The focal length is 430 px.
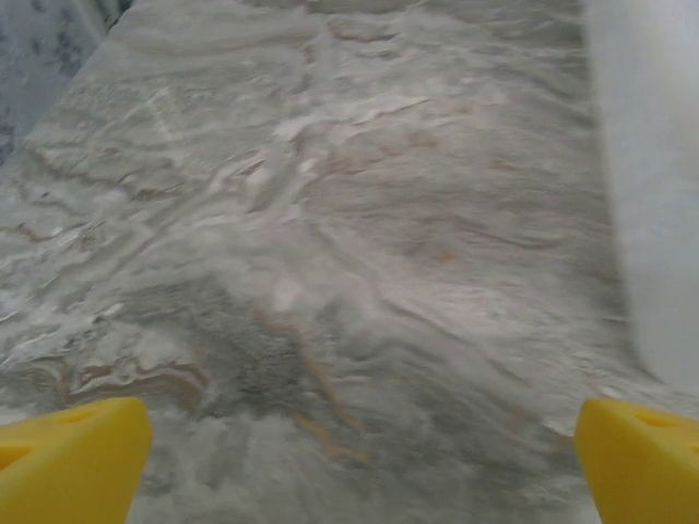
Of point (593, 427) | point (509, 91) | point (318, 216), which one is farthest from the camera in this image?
point (509, 91)

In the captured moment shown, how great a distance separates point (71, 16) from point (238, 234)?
1.109 feet

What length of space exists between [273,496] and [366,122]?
0.182m

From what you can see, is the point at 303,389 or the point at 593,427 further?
the point at 303,389

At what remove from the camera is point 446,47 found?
27.0 centimetres

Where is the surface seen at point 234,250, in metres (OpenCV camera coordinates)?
(-0.053, -0.005, 0.188)

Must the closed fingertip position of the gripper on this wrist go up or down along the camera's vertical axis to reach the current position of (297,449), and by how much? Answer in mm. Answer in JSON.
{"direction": "down", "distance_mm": 25}

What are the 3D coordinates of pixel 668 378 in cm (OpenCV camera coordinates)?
(10.3, 3.8, 13.9)

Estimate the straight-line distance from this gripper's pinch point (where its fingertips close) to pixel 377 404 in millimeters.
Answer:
53

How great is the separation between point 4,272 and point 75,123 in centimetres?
11.0

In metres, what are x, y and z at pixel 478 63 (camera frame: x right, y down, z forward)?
(0.075, -0.120, 0.256)

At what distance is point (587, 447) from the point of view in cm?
9.0

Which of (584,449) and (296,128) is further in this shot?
(296,128)

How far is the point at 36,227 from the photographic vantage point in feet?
0.682

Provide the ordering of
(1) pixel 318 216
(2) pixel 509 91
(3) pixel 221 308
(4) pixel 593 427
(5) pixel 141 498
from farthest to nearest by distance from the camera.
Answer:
(2) pixel 509 91, (1) pixel 318 216, (3) pixel 221 308, (5) pixel 141 498, (4) pixel 593 427

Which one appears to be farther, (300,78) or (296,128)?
(300,78)

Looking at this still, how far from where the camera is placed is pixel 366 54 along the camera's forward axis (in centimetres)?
27.3

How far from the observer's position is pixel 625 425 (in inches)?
3.04

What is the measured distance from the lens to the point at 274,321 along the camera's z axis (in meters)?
0.166

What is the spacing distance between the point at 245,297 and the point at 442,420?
0.291ft

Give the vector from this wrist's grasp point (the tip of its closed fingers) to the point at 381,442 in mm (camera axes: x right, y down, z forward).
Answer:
(7, 23, 44)

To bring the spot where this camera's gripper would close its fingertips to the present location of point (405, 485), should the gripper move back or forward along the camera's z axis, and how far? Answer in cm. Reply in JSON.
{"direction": "forward", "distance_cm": 3.7}

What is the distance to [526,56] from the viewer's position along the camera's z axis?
0.256 metres

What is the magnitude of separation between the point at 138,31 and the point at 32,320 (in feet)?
0.819

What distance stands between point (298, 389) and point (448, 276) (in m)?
0.072

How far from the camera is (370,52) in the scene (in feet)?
0.898

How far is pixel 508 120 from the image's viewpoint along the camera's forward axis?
0.223 m
